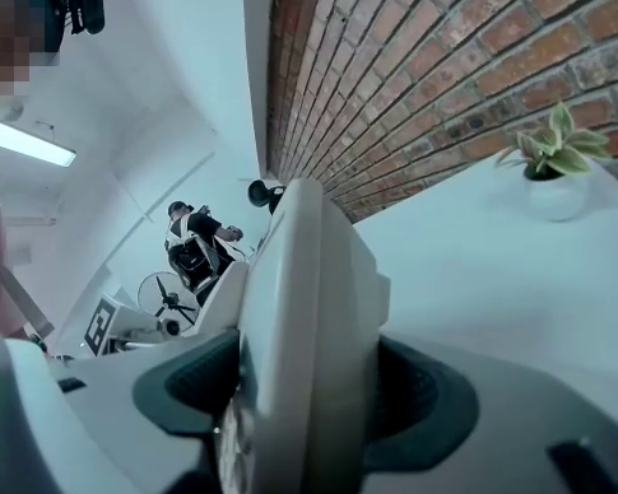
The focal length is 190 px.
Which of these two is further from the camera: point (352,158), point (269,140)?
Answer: Point (269,140).
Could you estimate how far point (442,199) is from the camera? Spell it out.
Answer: Twenty-eight centimetres.
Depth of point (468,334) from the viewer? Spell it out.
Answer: Thirteen centimetres.
